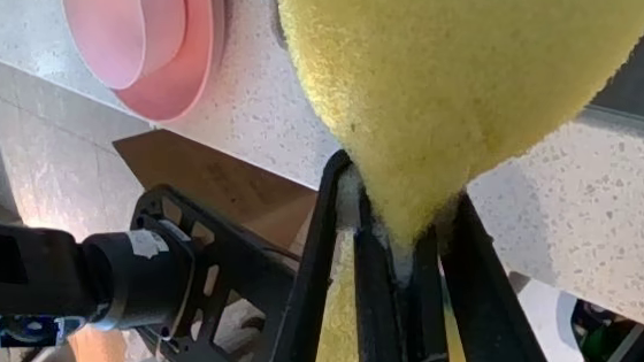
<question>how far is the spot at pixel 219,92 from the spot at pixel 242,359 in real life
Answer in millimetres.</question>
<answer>261 mm</answer>
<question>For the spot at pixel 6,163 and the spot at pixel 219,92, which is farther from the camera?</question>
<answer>the spot at pixel 6,163</answer>
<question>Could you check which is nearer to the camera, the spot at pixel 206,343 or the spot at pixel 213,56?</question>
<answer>the spot at pixel 213,56</answer>
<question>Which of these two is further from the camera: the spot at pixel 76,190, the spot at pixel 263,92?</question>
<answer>the spot at pixel 76,190</answer>
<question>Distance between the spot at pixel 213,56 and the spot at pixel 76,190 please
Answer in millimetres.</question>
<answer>2479 mm</answer>
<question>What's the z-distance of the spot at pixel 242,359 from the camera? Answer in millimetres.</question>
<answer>688 mm</answer>
